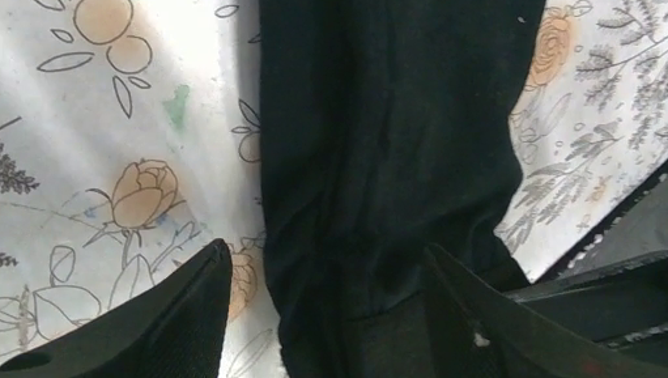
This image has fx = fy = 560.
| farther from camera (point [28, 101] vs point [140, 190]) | Point [140, 190] |
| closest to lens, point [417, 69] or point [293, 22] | Point [293, 22] |
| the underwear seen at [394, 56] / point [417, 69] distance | 11 millimeters |
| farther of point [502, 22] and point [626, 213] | Point [626, 213] |
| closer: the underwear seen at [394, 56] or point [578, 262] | The underwear seen at [394, 56] |
